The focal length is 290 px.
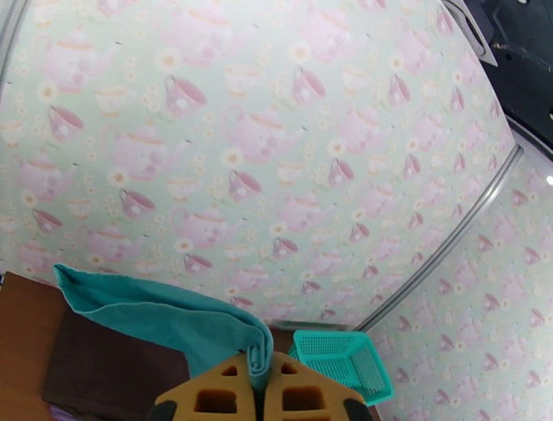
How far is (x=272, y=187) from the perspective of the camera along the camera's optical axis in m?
0.52

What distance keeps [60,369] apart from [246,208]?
18.74 inches

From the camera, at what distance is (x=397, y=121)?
0.49 metres

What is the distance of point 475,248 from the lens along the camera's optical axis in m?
0.76

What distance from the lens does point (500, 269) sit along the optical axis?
2.157 ft

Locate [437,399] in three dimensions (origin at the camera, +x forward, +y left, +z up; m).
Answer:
(0.666, -0.565, -0.588)

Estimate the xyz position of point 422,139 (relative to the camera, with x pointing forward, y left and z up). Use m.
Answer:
(0.538, -0.340, 0.170)

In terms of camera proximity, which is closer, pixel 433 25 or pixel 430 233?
pixel 433 25

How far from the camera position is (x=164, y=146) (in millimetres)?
415

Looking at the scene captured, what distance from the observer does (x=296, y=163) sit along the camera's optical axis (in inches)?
19.72

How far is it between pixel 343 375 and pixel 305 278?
1.308 feet

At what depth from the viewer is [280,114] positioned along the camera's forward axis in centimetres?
43.3

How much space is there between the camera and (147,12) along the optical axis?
27.7cm

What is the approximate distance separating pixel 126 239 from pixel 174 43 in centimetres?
35.2

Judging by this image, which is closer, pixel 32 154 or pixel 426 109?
pixel 32 154

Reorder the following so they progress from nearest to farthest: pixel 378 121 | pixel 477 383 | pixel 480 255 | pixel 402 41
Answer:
pixel 402 41 → pixel 378 121 → pixel 477 383 → pixel 480 255

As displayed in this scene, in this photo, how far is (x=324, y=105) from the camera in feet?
1.45

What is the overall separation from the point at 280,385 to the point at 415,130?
590 mm

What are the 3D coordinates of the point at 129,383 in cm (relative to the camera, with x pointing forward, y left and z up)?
(43.1, 25.0, -30.4)

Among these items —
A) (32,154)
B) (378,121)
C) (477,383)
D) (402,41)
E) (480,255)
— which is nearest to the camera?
(32,154)

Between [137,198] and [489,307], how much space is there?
98.3 centimetres

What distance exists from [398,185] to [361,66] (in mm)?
301

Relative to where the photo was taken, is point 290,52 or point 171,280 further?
point 171,280
